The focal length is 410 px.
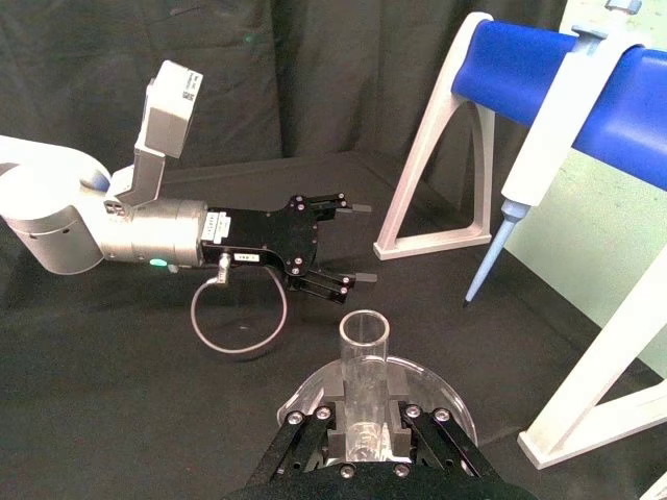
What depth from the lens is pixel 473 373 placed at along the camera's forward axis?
38.8cm

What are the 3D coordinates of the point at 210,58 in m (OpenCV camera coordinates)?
(-0.193, -0.302, 0.640)

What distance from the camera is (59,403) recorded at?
0.340 meters

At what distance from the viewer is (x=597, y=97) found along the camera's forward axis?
27.7cm

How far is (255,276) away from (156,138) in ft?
0.839

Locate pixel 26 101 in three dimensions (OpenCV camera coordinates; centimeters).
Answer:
(-46.1, -22.6, 61.2)

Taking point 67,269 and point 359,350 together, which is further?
point 67,269

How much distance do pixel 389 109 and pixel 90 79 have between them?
1.644ft

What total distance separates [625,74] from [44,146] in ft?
1.452

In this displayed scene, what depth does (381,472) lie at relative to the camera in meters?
0.105

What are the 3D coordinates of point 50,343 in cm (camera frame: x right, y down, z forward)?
(-27.2, 8.9, 39.1)

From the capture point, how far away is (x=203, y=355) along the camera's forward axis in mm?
387

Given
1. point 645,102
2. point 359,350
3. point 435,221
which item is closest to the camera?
point 359,350

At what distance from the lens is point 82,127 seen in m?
0.655

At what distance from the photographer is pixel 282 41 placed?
66.8cm

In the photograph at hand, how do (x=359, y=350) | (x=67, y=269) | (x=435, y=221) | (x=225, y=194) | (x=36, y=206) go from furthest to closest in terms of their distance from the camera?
(x=225, y=194) → (x=435, y=221) → (x=67, y=269) → (x=36, y=206) → (x=359, y=350)

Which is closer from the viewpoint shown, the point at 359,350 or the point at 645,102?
the point at 359,350

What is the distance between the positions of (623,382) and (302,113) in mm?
620

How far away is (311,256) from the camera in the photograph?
0.343 meters

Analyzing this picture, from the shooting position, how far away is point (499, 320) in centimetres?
44.2

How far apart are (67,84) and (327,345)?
1.853 ft

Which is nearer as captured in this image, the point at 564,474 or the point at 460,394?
the point at 564,474

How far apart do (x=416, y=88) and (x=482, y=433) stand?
1.998 feet
